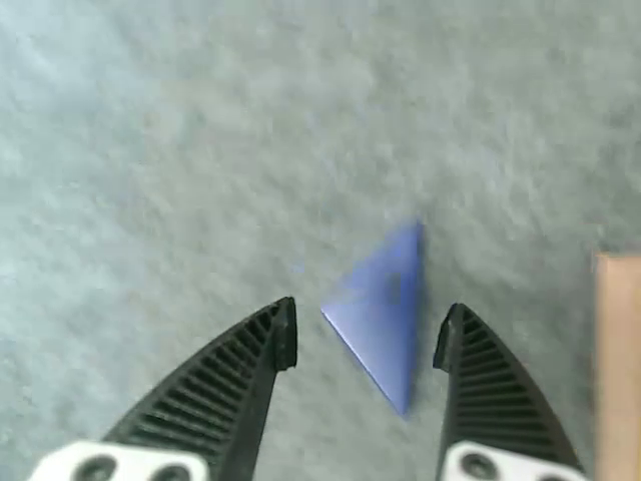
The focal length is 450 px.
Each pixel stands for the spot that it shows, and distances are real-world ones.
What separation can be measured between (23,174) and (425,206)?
0.19 metres

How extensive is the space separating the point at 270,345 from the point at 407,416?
8.3cm

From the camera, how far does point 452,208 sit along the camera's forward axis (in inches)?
6.71

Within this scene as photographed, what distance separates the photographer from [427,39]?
174 mm

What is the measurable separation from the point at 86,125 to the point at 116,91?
22 millimetres

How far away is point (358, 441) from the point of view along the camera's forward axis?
0.17m

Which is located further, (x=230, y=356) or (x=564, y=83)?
(x=564, y=83)

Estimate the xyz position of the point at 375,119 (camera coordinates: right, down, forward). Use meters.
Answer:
(0.023, -0.046, 0.179)

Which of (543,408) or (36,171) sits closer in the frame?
(543,408)

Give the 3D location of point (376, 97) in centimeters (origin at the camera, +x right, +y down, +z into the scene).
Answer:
(2.4, -5.5, 17.9)

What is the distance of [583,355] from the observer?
6.05 inches

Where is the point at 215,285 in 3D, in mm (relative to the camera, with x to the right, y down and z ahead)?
(-43, 20, 192)

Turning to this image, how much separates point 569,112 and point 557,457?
0.13 metres

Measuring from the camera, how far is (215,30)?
0.654ft

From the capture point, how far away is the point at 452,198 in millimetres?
171

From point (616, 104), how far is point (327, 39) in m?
0.11

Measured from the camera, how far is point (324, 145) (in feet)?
0.60

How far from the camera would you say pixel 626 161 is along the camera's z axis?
0.15 metres

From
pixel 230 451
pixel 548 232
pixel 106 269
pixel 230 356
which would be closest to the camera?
pixel 230 451

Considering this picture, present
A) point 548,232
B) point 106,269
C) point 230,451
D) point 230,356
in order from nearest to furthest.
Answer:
point 230,451 < point 230,356 < point 548,232 < point 106,269

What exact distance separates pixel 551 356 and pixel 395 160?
0.292ft

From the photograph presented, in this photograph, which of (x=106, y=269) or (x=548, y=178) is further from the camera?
(x=106, y=269)

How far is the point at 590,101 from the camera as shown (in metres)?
0.16
